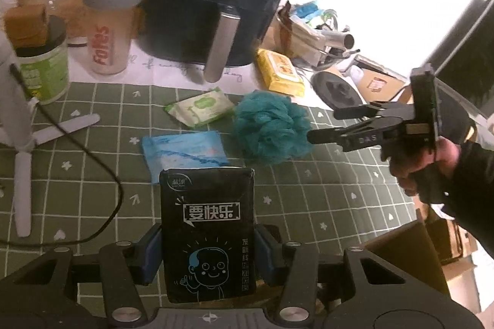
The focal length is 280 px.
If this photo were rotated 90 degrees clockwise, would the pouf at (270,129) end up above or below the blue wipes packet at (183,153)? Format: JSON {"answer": "below"}
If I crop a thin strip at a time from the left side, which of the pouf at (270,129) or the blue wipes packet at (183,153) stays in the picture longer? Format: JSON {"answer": "the pouf"}
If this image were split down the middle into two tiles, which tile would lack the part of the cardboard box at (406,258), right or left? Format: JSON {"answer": "left"}
